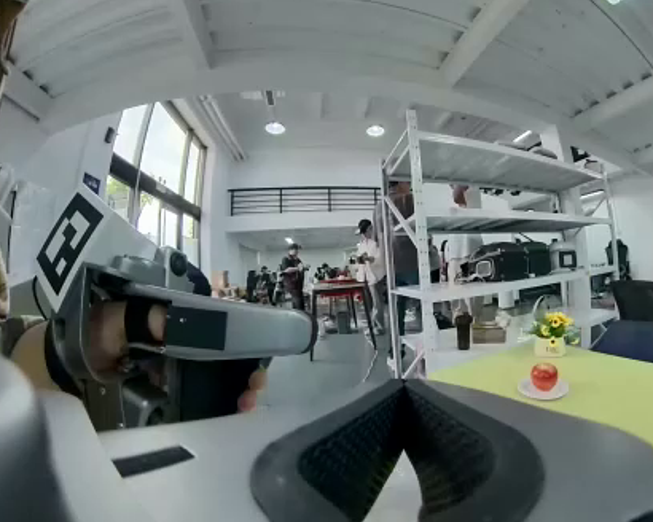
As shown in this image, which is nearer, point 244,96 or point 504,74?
point 504,74

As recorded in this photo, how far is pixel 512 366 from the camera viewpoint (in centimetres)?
66.3

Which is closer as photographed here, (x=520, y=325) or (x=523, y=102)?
(x=520, y=325)

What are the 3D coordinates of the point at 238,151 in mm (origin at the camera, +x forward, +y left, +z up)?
(7487, 2903, 3372)

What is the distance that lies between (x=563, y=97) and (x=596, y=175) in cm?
118.5

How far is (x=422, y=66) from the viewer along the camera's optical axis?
5.577 ft

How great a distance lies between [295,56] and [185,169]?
5.27 metres

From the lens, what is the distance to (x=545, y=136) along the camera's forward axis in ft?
6.11

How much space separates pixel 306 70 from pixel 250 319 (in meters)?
2.23

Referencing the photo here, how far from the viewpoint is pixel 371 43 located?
1.60 m

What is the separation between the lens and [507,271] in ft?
3.84

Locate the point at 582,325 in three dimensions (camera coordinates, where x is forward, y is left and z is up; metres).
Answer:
(1.098, -1.844, -0.499)

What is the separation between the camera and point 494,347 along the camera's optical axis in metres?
1.11

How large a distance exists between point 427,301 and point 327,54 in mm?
2100

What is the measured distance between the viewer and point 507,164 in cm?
134.5

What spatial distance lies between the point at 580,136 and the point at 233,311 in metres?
3.91

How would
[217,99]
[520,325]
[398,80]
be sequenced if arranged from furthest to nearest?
[217,99] > [398,80] > [520,325]

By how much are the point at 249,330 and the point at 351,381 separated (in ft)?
7.09

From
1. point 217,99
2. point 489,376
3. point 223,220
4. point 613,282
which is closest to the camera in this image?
point 489,376

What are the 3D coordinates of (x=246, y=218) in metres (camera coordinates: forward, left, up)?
(7.693, 2.522, 1.292)

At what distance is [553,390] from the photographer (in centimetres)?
43.3

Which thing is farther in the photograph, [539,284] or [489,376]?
[539,284]

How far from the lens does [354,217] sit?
745.2cm
